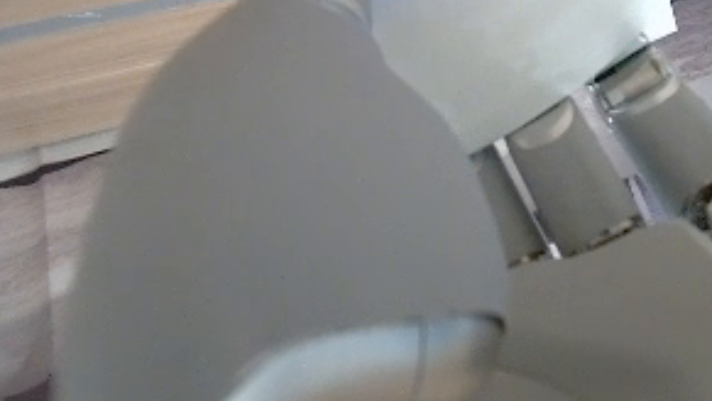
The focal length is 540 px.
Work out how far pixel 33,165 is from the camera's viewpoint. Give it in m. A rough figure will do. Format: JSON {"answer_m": 0.53}
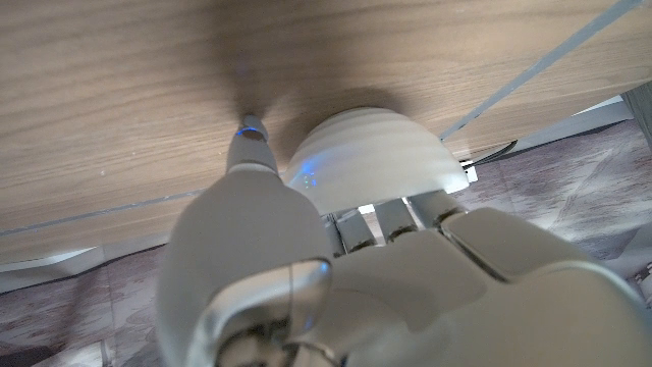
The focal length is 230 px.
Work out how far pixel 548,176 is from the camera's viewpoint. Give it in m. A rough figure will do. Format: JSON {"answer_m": 0.51}
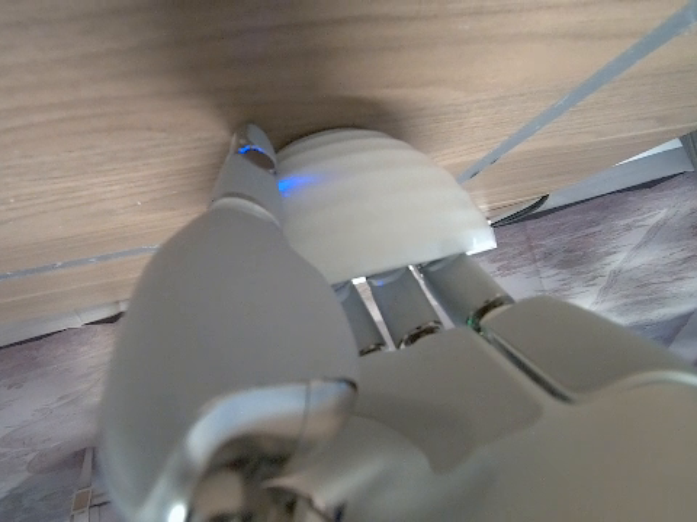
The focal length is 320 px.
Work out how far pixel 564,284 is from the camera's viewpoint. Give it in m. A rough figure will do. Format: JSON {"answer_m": 0.61}
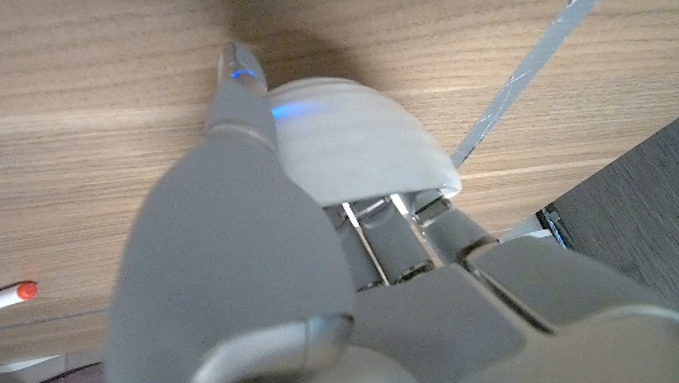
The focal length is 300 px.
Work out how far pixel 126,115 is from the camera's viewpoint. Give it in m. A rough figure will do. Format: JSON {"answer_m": 0.16}
